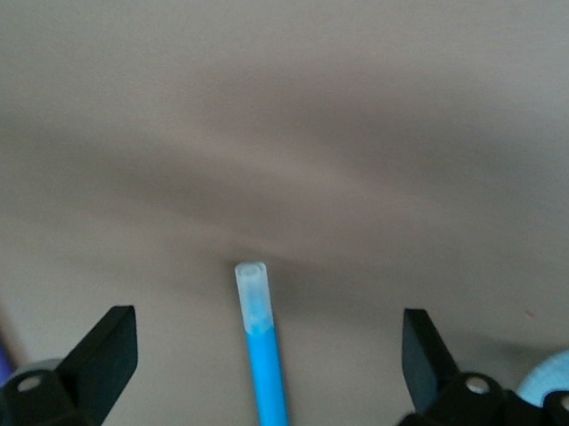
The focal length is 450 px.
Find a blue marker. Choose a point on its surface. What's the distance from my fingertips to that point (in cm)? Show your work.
Where the fingertips would meet: at (274, 320), depth ≈ 16.4 cm
Blue marker: at (261, 352), depth ≈ 24.1 cm
Ahead = object depth − fingertip depth = 24.1 − 16.4 = 7.7 cm
Right of the fingertips ≈ -1.2 cm
Down from the fingertips ≈ 4.6 cm
Distance = √(ahead² + right² + down²) = √(7.7² + (-1.2)² + 4.6²) = 9.0 cm
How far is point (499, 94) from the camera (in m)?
0.201
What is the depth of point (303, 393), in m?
0.259
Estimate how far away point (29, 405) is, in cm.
9.8
